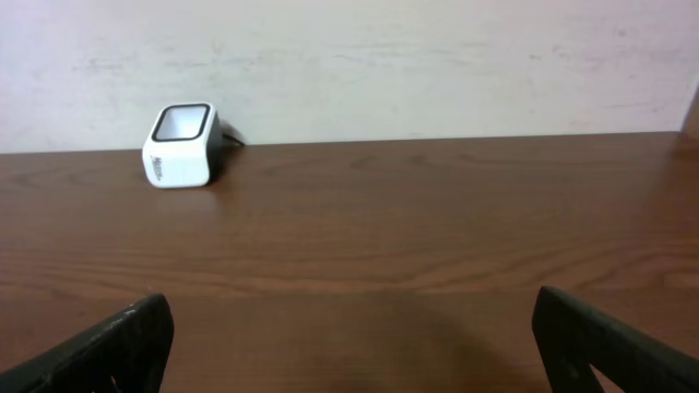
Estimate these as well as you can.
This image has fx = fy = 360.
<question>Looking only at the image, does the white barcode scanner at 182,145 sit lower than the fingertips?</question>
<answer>no</answer>
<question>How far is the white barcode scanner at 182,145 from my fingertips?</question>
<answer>17.6 inches</answer>
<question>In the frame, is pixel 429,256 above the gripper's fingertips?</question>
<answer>yes</answer>
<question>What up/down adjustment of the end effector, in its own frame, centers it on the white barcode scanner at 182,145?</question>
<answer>down: 2.6 inches</answer>
